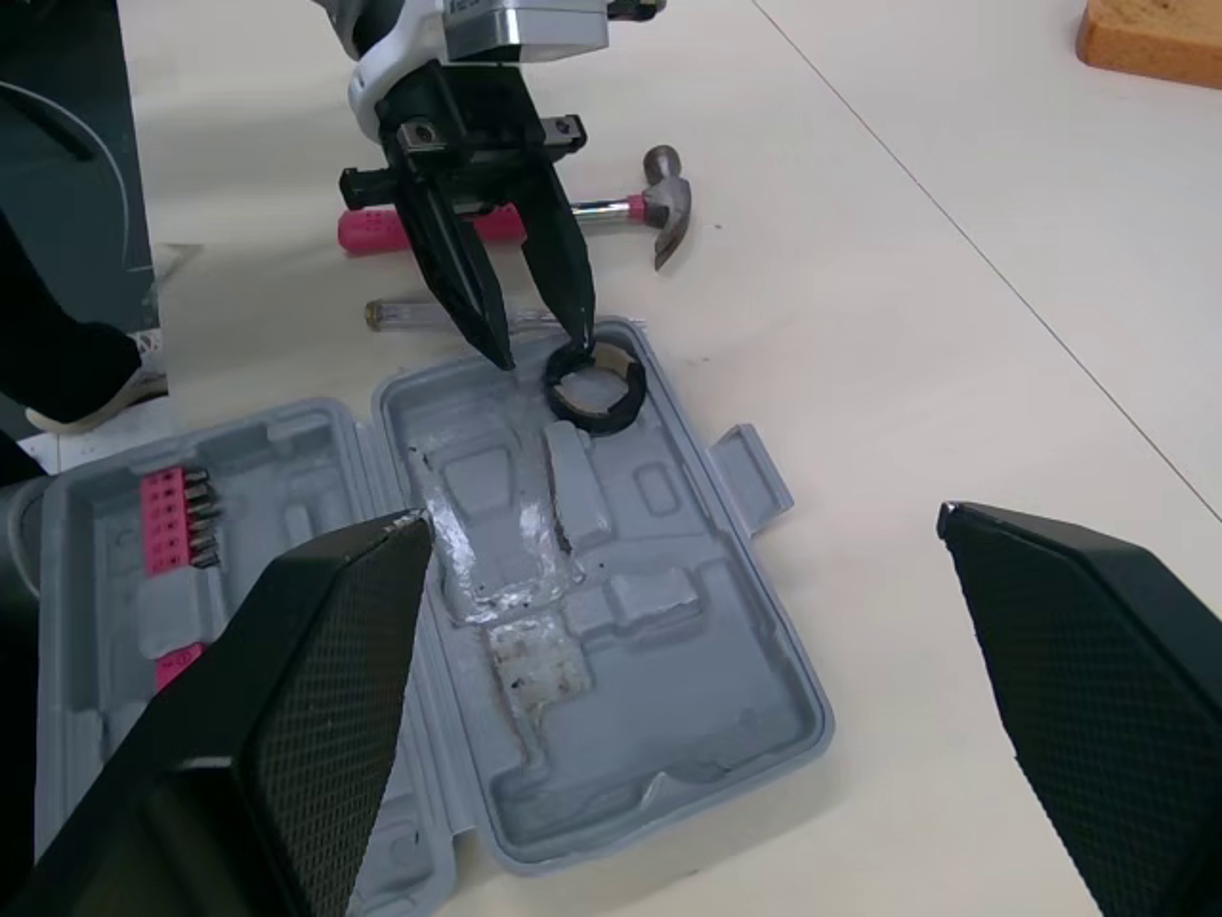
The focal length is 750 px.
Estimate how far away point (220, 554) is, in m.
0.287
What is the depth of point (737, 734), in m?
0.256
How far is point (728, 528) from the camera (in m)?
0.288
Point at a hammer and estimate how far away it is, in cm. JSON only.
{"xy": [663, 209], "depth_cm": 37.8}
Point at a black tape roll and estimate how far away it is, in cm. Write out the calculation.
Pixel: (608, 358)
Edge pixels: (545, 388), (646, 388)
Span in the image = 646 - 545 = 101 px
True span ≈ 4.2 cm
Depth = focal length · true span / span in the image = 750 · 4.2 / 101 = 31.2 cm
